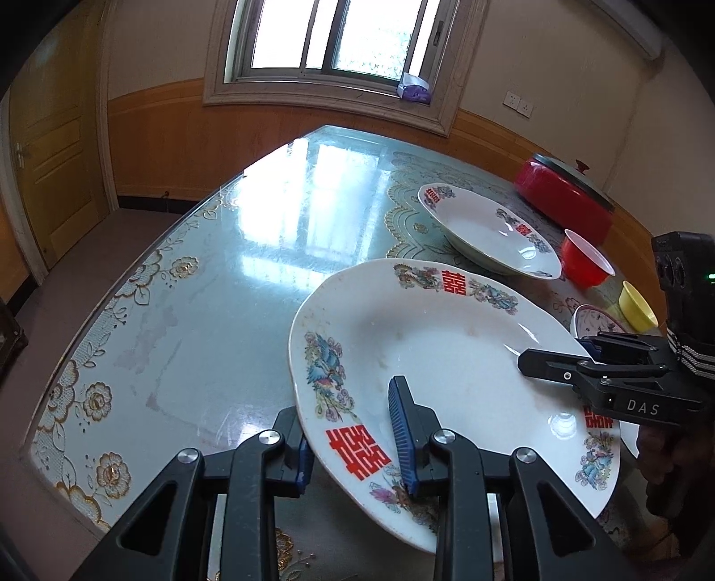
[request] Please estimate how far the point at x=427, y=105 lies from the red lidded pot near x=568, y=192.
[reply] about 968 millimeters
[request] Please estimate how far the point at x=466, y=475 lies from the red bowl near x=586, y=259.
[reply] about 414 millimeters
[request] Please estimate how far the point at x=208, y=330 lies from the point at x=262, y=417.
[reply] about 71 millimeters
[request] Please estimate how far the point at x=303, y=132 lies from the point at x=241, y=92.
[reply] about 479 millimeters
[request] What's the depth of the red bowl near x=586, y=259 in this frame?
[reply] about 298 millimeters
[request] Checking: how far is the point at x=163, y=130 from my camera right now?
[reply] about 1181 millimeters
